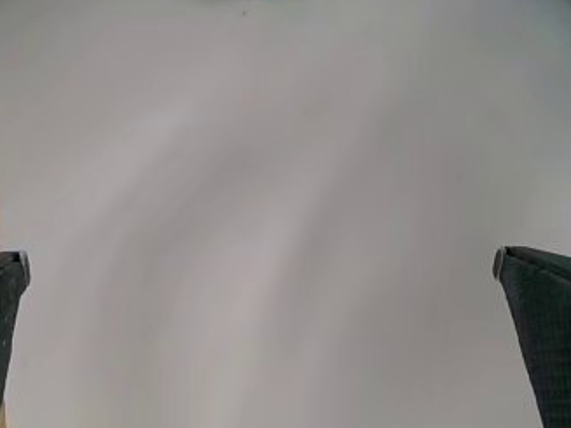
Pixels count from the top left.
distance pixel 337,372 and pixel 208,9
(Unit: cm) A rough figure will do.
About 14 centimeters
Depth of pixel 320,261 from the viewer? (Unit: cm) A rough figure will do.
About 18 centimeters
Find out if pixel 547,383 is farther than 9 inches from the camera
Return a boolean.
False
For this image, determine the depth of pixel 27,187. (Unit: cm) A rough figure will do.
About 19 centimeters
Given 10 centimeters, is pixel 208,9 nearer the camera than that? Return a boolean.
False
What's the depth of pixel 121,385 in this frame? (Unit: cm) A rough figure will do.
About 16 centimeters
